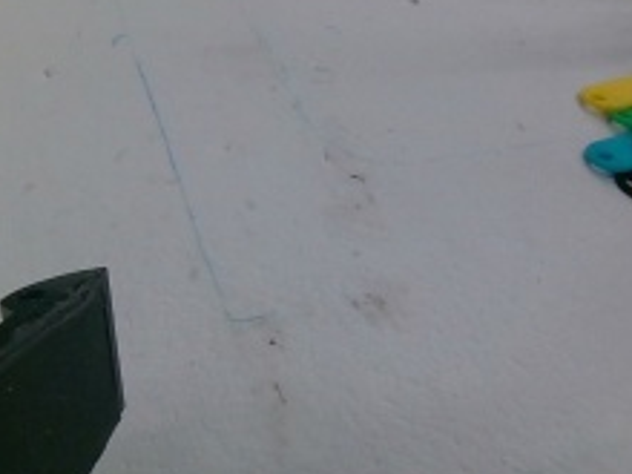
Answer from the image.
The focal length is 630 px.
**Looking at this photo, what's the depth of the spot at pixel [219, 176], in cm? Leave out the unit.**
21.7

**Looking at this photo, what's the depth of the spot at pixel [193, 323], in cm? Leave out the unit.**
17.7

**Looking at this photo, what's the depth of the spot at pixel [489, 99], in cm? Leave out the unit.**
27.4

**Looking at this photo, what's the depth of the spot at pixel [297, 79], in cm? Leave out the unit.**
26.2

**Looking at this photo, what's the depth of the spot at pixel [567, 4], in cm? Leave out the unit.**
35.2

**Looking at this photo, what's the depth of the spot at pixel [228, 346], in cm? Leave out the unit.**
17.4

